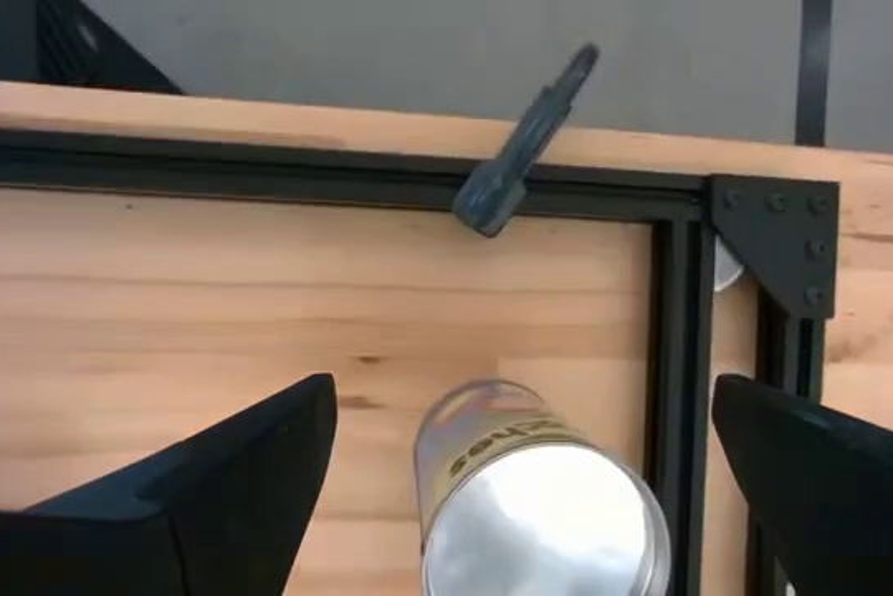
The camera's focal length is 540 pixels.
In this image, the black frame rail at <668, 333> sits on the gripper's right.
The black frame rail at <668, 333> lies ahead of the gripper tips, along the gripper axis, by 13.4cm.
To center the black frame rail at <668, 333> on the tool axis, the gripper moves 7.6cm right and 4.6cm down.
